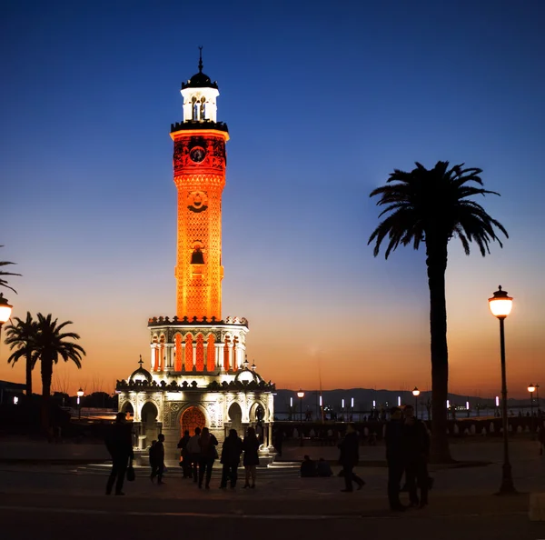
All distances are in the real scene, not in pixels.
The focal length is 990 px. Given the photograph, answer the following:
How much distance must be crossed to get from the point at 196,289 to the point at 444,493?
2689 cm

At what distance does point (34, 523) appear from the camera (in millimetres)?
15180

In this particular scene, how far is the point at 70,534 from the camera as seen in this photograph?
14.1 meters

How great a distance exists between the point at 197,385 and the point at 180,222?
8109mm

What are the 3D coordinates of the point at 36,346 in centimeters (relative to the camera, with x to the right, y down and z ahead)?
(-1655, 539, 6919)

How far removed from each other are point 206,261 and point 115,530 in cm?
3355

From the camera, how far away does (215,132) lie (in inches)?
1907

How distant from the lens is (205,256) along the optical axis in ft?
157

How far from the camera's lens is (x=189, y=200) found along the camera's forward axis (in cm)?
4800

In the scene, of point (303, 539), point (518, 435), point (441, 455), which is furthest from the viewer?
point (518, 435)

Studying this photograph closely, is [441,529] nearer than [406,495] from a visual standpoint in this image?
Yes

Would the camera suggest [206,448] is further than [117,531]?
Yes

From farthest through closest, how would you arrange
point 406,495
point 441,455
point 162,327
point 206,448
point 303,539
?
point 162,327
point 441,455
point 206,448
point 406,495
point 303,539

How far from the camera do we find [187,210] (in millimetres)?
47969

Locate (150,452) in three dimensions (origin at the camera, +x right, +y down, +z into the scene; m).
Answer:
(-3.67, 5.47, 29.61)

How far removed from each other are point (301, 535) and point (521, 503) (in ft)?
19.2

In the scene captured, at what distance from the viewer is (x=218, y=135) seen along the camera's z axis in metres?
48.6

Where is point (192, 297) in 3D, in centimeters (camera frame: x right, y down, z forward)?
(-387, 133, 4738)

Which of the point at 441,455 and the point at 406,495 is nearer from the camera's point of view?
the point at 406,495

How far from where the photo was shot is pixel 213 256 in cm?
4784

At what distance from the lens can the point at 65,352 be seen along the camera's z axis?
68.8m

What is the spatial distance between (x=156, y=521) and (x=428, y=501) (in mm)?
5786

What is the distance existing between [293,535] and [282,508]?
3413 mm
